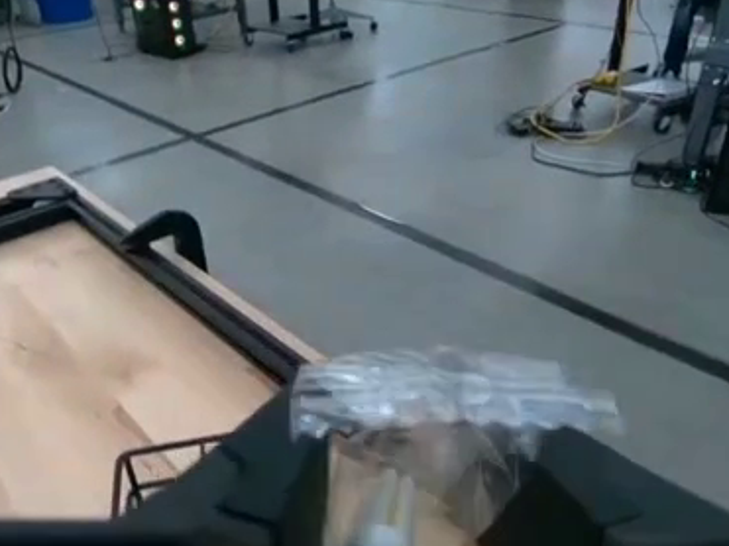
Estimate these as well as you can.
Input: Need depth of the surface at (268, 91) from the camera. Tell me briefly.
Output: Around 3.99 m.
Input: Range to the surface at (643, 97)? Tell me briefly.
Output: Around 3.28 m.
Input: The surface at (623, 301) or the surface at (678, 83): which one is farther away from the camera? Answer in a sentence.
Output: That would be the surface at (678, 83).
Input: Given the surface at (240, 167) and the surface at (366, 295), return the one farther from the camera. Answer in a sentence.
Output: The surface at (240, 167) is further away.
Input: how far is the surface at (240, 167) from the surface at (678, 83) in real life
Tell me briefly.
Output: ~2.24 m
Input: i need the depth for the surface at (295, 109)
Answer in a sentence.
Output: It's 3.69 m away.
